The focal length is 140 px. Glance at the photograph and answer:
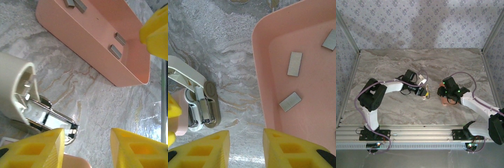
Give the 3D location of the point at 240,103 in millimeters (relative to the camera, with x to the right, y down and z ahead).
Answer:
(-16, 27, 185)

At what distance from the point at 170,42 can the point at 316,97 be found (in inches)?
9.66

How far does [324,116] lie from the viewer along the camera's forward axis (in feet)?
0.491

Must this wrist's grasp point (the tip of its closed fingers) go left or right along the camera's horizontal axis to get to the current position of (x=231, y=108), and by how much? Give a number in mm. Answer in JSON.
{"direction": "left", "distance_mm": 25}

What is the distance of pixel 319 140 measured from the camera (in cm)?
15.1

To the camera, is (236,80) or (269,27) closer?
(269,27)

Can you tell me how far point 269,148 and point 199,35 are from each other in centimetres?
20.0

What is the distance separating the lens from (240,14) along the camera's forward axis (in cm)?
18.8

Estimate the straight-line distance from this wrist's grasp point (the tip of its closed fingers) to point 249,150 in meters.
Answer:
0.100

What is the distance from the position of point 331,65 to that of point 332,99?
0.119ft

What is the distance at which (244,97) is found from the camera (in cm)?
18.3

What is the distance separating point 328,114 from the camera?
14.8cm

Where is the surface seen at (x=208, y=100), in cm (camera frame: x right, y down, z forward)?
(-6.0, 2.3, 18.6)

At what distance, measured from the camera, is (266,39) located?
6.32 inches

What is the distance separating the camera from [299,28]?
15.7 cm

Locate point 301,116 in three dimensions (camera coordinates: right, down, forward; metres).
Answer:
(0.055, 0.037, 0.157)

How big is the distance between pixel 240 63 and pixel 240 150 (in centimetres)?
11.8

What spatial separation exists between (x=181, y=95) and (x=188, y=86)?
0.020 metres

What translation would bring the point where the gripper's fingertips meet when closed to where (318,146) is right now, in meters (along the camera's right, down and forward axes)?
(0.036, -0.005, -0.025)

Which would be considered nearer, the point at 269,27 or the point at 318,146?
the point at 318,146

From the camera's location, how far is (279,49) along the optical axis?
0.548 ft

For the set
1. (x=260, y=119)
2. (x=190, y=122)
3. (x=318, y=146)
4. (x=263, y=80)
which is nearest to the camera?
(x=318, y=146)

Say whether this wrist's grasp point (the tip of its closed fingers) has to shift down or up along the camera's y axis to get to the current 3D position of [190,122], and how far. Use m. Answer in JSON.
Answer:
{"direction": "down", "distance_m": 0.021}

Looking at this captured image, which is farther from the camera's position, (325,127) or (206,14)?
(206,14)

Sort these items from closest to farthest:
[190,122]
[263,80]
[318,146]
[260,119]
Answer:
[318,146] < [263,80] < [260,119] < [190,122]

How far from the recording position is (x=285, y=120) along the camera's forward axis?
6.39 inches
